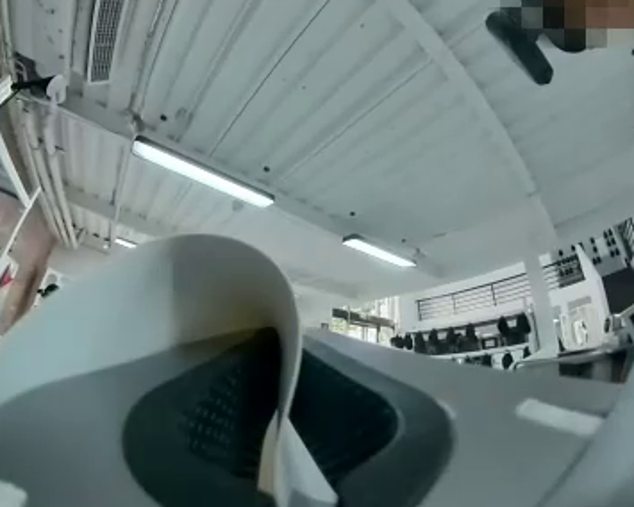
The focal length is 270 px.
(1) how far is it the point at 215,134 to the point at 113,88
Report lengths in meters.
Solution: approx. 0.921 meters
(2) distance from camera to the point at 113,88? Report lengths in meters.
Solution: approx. 1.462 meters
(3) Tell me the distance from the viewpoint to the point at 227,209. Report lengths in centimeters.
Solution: approx. 308.3 centimeters
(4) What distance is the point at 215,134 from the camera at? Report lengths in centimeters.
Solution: approx. 196.6 centimeters
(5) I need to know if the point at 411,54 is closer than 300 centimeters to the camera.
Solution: yes
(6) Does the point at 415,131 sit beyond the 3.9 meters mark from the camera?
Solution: no
